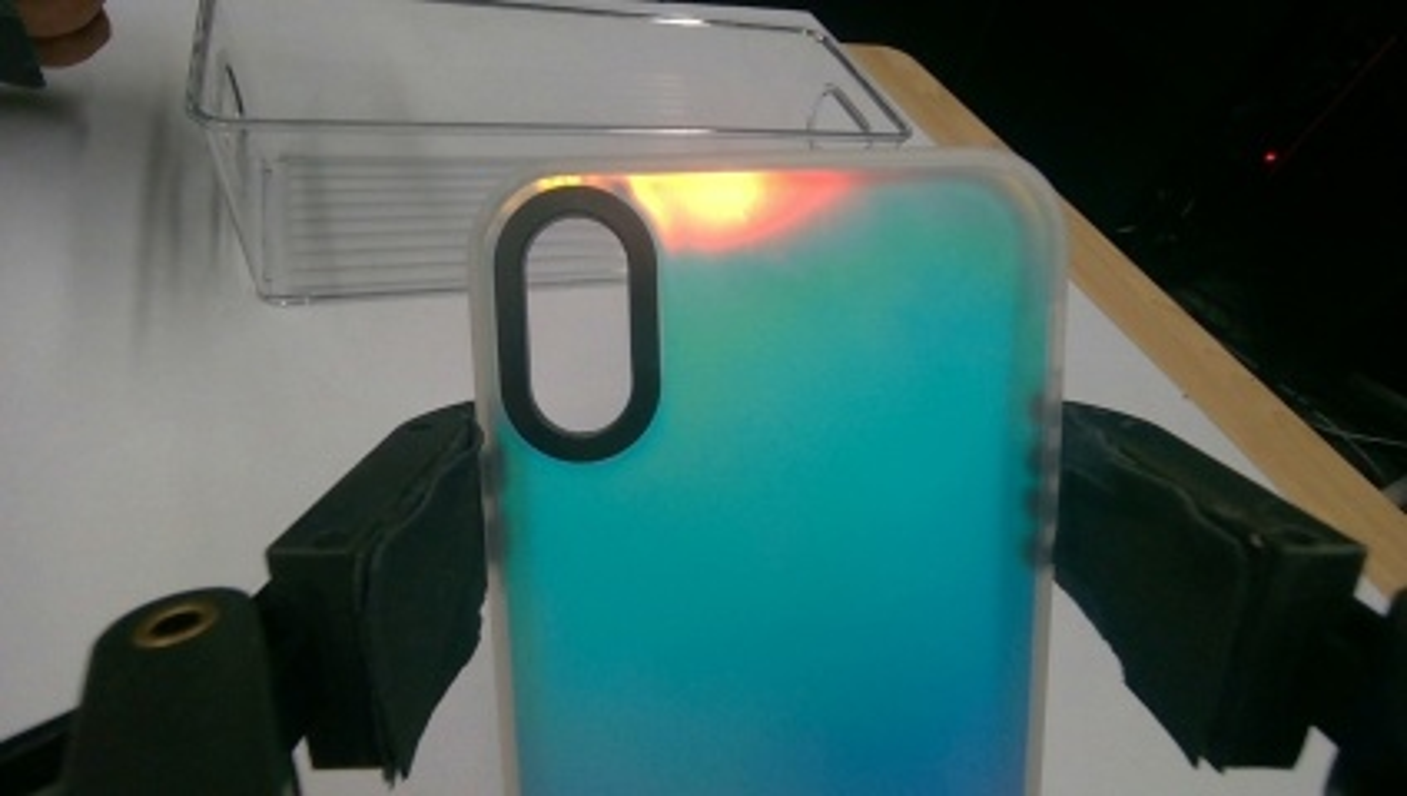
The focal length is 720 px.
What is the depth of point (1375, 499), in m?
0.359
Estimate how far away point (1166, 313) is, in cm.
43.0
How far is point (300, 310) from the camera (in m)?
0.261
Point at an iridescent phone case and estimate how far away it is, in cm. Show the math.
Position in the image: (768, 578)
Opposite edges: (486, 472), (1050, 472)
Span in the image = 1050 - 486 = 564 px
Real span: about 6.3 cm
Distance = focal length * real span / span in the image = 720 * 6.3 / 564 = 8.0 cm
